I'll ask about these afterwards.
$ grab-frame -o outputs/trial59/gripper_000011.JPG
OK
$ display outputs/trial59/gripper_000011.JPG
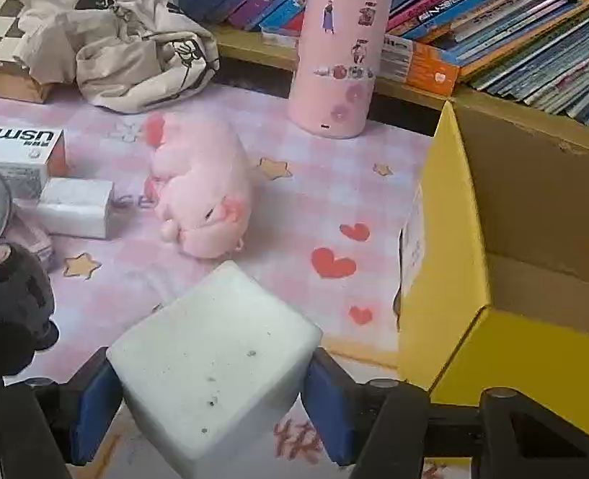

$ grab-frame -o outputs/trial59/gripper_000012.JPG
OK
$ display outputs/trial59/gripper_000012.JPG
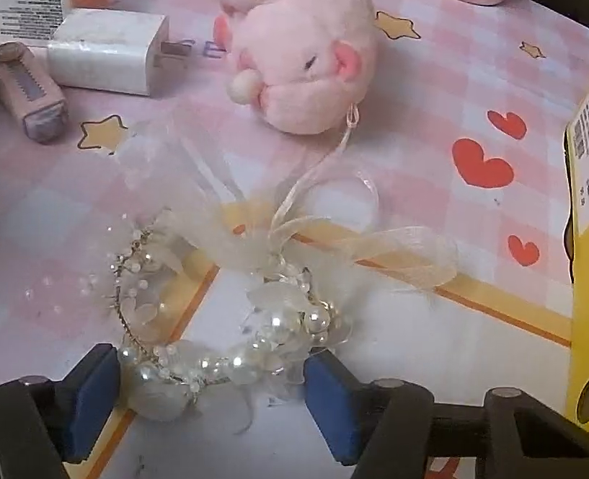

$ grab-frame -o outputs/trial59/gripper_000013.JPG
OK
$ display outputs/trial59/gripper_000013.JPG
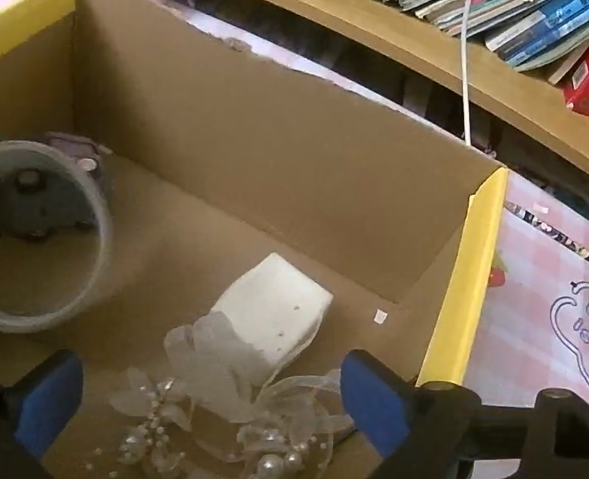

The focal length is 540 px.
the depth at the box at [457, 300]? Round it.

19 centimetres

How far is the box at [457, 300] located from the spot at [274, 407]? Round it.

10 centimetres

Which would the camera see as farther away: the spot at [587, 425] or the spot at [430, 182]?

the spot at [430, 182]

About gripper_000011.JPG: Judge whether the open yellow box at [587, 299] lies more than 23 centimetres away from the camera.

yes

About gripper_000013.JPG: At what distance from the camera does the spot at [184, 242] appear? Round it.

30 centimetres

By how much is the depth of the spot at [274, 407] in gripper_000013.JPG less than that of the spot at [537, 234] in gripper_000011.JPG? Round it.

18 centimetres

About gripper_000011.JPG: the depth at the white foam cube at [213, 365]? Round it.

13 centimetres

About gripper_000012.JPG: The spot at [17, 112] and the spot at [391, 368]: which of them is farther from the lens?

the spot at [17, 112]

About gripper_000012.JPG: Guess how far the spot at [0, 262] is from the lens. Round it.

18 centimetres

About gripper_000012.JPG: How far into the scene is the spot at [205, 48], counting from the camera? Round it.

28 centimetres

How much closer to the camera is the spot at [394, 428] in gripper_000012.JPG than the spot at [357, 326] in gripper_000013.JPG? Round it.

22 centimetres

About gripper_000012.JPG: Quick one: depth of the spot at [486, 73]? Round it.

31 centimetres

